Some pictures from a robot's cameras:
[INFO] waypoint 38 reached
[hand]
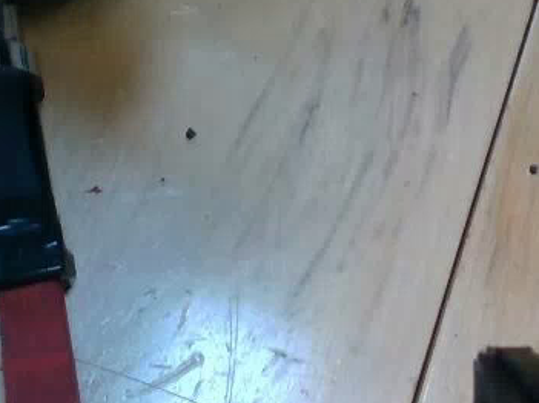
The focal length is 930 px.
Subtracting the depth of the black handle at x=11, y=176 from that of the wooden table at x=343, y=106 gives 2.1 inches.
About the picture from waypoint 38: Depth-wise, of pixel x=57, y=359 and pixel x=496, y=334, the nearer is pixel x=57, y=359.
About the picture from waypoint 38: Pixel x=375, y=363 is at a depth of 12.2 inches.
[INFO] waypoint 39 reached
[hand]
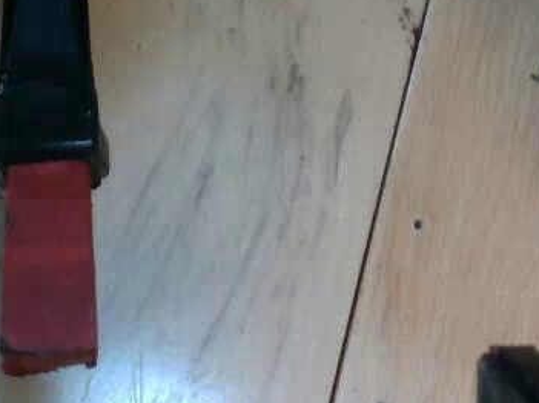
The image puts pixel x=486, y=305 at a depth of 13.5 inches.
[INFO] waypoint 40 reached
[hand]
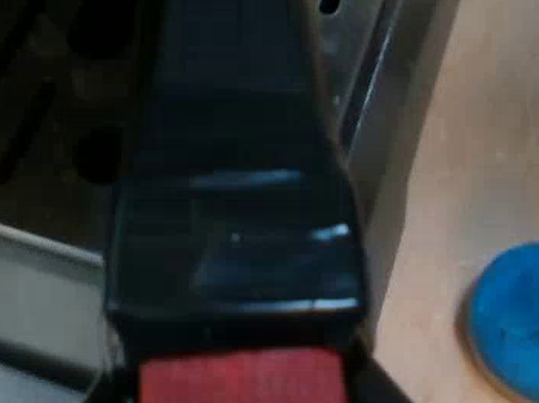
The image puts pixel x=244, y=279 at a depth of 3.5 inches.
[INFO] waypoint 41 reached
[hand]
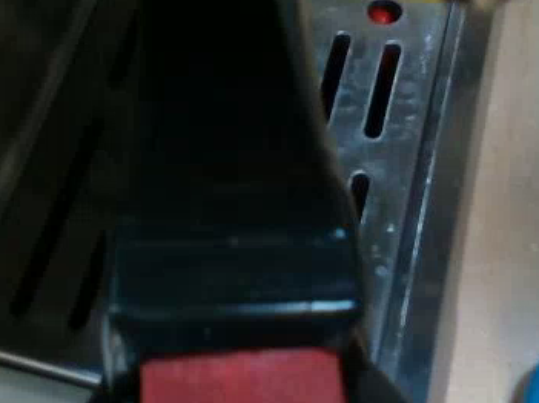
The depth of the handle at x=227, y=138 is 3.9 inches.
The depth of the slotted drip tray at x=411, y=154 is 10.8 inches.
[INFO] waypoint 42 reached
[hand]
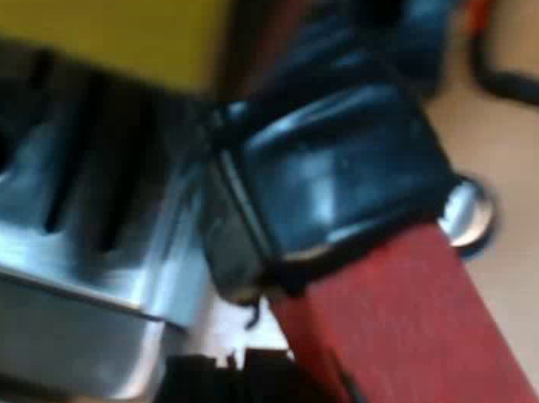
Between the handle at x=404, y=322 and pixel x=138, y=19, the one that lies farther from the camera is the handle at x=404, y=322.
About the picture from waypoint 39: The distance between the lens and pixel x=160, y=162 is 13.2 inches.
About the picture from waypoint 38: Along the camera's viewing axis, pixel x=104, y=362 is 11.6 inches out.
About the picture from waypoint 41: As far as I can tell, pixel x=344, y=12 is 11.8 inches from the camera.
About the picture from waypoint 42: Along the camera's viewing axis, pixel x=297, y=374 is 4.3 inches out.
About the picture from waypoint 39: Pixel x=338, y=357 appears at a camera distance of 12.8 inches.
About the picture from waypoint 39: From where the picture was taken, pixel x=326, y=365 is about 12.7 inches away.
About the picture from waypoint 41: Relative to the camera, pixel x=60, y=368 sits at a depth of 9.2 inches.
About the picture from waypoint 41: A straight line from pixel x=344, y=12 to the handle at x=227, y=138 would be 8.2 inches long.
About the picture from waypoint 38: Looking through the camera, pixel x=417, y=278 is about 12.6 inches away.
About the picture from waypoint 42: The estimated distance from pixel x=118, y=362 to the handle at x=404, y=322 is 4.9 inches.
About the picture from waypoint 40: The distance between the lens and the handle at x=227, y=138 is 3.9 inches.
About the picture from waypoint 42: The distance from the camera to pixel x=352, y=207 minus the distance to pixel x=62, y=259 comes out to -4.1 inches.
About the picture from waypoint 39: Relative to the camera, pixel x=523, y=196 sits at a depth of 14.2 inches.
